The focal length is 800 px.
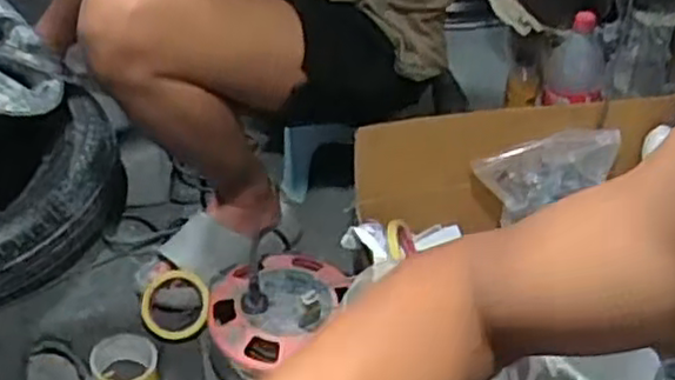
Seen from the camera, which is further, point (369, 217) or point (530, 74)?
point (530, 74)

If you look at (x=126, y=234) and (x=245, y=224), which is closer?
(x=245, y=224)

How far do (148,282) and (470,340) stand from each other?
81.9 centimetres

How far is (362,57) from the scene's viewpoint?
40.54 inches

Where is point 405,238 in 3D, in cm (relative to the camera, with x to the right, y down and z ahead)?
(9.5, 6.8, 113.3)

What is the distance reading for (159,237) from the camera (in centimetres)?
128.6

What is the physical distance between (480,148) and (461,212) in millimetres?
105

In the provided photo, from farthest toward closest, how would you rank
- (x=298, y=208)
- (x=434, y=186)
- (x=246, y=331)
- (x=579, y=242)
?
(x=298, y=208) → (x=434, y=186) → (x=246, y=331) → (x=579, y=242)

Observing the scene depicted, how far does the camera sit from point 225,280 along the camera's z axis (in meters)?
1.072

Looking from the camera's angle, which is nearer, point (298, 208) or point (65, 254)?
point (65, 254)

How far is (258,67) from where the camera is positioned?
3.251 feet

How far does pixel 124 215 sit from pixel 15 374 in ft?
1.050

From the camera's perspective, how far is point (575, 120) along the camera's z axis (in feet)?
3.546

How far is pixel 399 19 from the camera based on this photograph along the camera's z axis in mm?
1022

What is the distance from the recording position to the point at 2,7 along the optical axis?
1.310m

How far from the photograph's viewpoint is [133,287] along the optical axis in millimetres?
1182

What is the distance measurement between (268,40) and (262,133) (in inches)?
15.47

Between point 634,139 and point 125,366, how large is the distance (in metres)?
0.749

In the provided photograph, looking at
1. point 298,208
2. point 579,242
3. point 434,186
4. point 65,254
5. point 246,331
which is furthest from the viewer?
point 298,208

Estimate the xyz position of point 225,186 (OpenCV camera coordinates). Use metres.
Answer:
(-0.160, -0.005, 1.140)

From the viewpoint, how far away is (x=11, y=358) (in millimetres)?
1111

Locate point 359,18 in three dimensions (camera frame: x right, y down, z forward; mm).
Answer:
(28, -223, 1040)

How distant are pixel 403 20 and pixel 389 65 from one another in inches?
2.37
